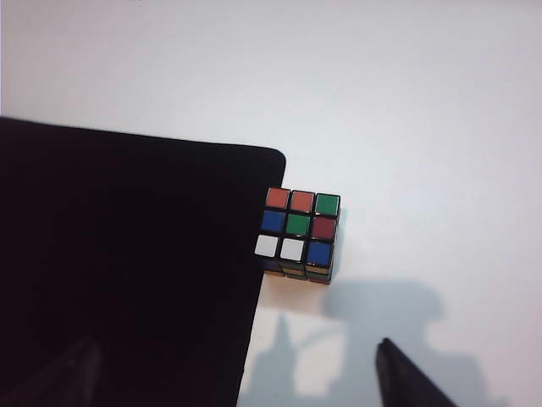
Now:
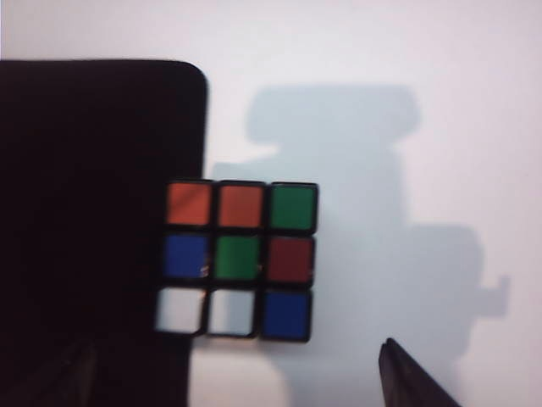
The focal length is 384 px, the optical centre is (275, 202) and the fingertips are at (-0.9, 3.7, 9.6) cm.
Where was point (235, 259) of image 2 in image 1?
[296, 225]
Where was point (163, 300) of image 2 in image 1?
[259, 240]
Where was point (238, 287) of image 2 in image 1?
[296, 238]
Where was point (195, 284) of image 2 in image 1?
[276, 234]
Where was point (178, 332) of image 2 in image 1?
[265, 256]
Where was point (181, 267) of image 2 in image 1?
[270, 225]
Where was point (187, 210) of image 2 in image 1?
[276, 200]
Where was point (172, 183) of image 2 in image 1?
[270, 188]
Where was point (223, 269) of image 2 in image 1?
[290, 228]
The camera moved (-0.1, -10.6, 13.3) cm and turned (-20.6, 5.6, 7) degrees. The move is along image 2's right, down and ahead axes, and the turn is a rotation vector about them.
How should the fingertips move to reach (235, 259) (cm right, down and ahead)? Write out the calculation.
Match in image 1: (296, 225)
Lens distortion: small
With the camera's turn undone = (296, 225) rotated by (20.6, -5.6, -7) degrees = (252, 83)
Disparity in y = 83 - 259 = -176 px
Pixels from centre = 83 - 202 = -119 px
Depth = (focal length × move down - pixels from centre × move ahead) / disparity = (384 × (-10.6) - (-119) × 13.3) / (-176) = (-4070.4 - (-1582.7)) / (-176) = -2487.7 / (-176) = 14.1 cm
Right of the camera = (x - centre x) × depth / focal length = (235 - 275) × 14.1 / 384 = -1.5 cm
Down from the camera = (y - centre y) × depth / focal length = (259 - 202) × 14.1 / 384 = 2.1 cm
From the fingertips = (right, down, depth) - fingertips = (-1.5, 2.1, 14.1) - (-0.9, 3.7, 9.6) = (-0.6, -1.6, 4.5) cm
Between the fingers? no
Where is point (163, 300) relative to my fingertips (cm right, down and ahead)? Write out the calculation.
Match in image 1: (259, 240)
Lens distortion: small
With the camera's turn undone = (259, 240) rotated by (20.6, -5.6, -7) degrees = (216, 104)
Disparity in y = 104 - 300 = -196 px
Pixels from centre = 104 - 202 = -98 px
Depth = (focal length × move down - pixels from centre × move ahead) / disparity = (384 × (-10.6) - (-98) × 13.3) / (-196) = (-4070.4 - (-1303.4)) / (-196) = -2767 / (-196) = 14.1 cm
Right of the camera = (x - centre x) × depth / focal length = (163 - 275) × 14.1 / 384 = -4.1 cm
Down from the camera = (y - centre y) × depth / focal length = (300 - 202) × 14.1 / 384 = 3.6 cm
From the fingertips = (right, down, depth) - fingertips = (-4.1, 3.6, 14.1) - (-0.9, 3.7, 9.6) = (-3.2, -0.1, 4.5) cm
Between the fingers? no
